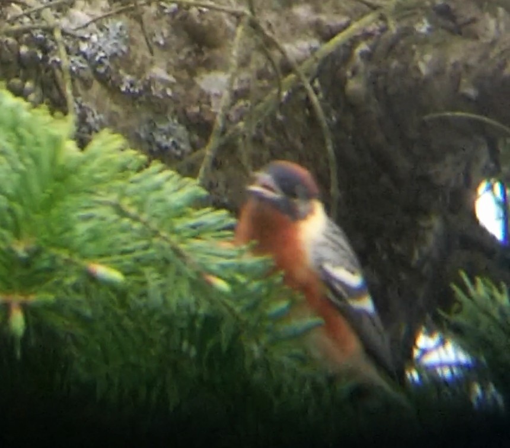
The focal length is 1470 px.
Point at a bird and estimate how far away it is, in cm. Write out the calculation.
Pixel: (317, 270)
Opposite edges: (262, 169), (386, 390)
Size in pixels = √((386 − 262)² + (390 − 169)²) = 253 px
Physical size ≈ 10.6 cm
Depth = focal length × physical size / size in pixels = 1470 × 10.6 / 253 = 61.6 cm
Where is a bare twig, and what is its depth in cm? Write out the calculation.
Pixel: (291, 83)
Opposite edges: (177, 167), (378, 10)
Size in pixels = √((378 − 177)² + (167 − 10)²) = 255 px
Physical size ≈ 13.4 cm
Depth = focal length × physical size / size in pixels = 1470 × 13.4 / 255 = 77.2 cm
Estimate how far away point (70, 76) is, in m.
0.784
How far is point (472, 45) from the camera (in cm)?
73.0
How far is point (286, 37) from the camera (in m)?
0.816
